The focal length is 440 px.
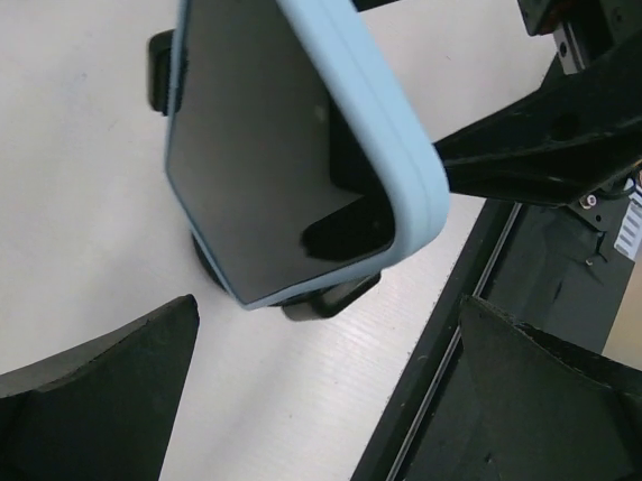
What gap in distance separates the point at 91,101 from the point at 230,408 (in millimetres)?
224

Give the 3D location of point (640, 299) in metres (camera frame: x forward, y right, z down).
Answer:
(0.420, 0.315, 0.059)

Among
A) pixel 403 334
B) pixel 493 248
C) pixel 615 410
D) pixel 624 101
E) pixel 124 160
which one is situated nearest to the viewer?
pixel 615 410

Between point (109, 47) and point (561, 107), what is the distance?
0.290 metres

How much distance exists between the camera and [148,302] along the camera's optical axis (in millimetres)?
289

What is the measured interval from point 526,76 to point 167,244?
1.126 feet

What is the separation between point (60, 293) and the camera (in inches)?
10.84

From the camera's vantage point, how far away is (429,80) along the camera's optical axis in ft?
1.212

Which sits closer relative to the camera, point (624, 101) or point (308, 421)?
point (624, 101)

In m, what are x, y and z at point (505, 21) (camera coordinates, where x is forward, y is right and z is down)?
(0.398, 0.167, -0.198)

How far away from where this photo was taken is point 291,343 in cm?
31.3

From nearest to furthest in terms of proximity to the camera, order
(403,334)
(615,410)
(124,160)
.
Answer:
1. (615,410)
2. (124,160)
3. (403,334)

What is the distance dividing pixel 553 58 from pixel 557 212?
5.81 inches

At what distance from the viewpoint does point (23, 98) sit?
282 millimetres

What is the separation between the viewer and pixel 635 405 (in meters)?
0.061

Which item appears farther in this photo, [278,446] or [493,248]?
[493,248]

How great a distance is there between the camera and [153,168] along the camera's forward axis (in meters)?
0.300

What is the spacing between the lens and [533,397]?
9.2cm

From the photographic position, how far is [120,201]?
29.1cm

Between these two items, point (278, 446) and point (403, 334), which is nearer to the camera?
point (278, 446)

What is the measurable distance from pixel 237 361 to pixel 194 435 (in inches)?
2.15

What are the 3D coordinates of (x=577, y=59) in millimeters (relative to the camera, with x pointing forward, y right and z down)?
(168, 99, -70)
